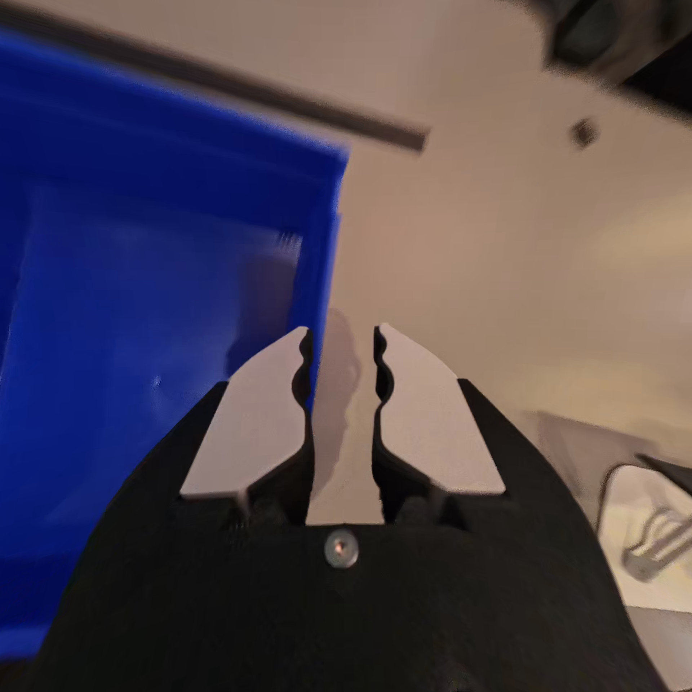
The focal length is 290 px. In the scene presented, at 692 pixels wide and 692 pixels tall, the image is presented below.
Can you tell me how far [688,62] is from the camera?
458 millimetres

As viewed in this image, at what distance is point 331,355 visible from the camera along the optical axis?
0.252 metres

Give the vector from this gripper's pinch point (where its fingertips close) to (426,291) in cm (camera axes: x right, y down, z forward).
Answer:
(7.8, -4.5, 12.9)

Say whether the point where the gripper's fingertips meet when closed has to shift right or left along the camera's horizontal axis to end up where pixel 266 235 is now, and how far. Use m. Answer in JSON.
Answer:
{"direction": "left", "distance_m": 0.064}

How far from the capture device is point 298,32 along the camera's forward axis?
0.244 meters

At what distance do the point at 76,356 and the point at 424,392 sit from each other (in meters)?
0.245

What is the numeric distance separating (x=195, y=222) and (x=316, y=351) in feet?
0.518

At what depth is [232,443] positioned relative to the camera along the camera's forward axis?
0.074 m

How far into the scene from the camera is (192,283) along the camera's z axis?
8.82 inches

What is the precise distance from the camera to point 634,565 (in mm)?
349

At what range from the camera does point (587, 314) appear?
13.62 inches

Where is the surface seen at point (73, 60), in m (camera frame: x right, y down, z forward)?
(-0.116, -0.121, 0.123)

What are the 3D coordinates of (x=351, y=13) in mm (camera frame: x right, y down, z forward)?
(5, -291, 255)

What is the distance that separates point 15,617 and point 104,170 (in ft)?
0.894

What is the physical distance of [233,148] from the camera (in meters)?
0.158

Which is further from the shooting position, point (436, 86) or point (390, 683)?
point (436, 86)

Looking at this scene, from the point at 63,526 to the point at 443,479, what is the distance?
277 millimetres

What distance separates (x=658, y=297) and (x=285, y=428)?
0.519 m

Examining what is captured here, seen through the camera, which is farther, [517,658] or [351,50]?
[351,50]

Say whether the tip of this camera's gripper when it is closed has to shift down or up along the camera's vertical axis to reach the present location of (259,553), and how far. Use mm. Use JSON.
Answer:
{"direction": "down", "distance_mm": 42}

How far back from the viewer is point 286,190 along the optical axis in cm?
18.8

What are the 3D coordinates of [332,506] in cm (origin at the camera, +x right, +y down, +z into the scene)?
(-1.2, 13.9, 25.1)

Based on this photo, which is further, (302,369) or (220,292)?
(220,292)

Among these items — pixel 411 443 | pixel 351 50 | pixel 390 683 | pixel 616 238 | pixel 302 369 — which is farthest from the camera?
pixel 616 238

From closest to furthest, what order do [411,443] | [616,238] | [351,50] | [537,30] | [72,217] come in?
[411,443] < [72,217] < [351,50] < [537,30] < [616,238]

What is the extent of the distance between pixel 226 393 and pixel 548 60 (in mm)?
454

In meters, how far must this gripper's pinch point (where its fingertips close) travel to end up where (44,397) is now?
0.220
